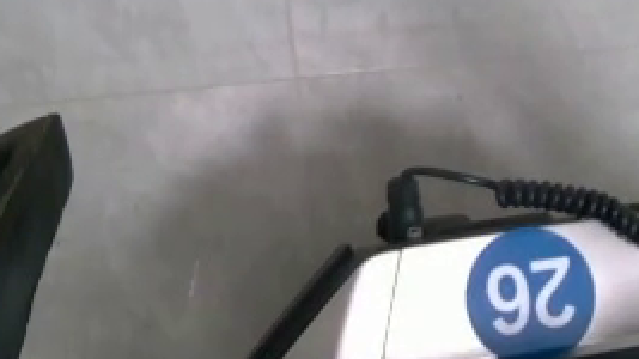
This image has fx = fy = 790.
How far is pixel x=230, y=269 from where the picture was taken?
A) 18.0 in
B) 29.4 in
B) 29.4 in
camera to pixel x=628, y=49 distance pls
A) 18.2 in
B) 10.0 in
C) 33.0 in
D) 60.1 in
C) 33.0 in
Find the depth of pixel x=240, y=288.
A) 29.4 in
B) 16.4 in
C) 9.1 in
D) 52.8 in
A) 29.4 in
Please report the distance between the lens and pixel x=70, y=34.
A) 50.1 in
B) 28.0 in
B) 28.0 in
